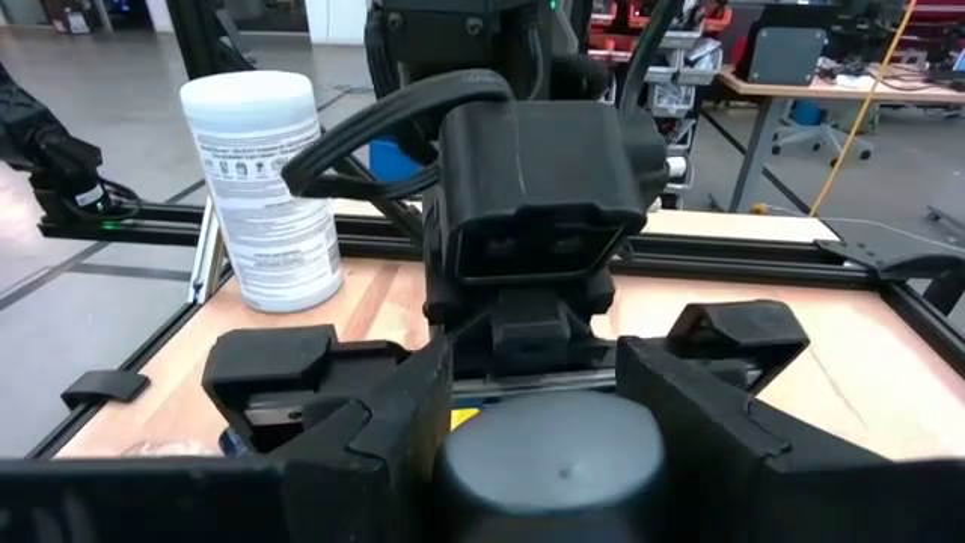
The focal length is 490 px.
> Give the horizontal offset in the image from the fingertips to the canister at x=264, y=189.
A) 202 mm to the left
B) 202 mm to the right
A
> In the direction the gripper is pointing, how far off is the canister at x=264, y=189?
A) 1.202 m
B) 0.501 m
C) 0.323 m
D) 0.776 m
C
